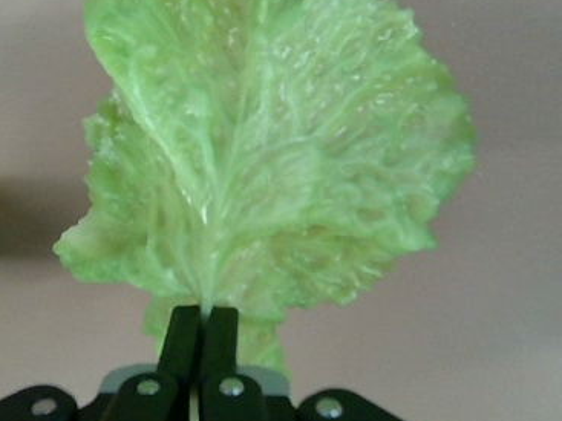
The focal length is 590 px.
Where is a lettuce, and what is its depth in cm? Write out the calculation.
Pixel: (279, 140)
Opposite edges: (86, 131), (459, 179)
Size in the image = √((459 - 86)² + (179 - 131)²) = 376 px
True size ≈ 10.8 cm
Distance = focal length × true size / size in the image = 590 × 10.8 / 376 = 16.9 cm
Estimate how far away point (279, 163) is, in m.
0.16
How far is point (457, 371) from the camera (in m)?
0.37
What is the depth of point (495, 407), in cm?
38.2
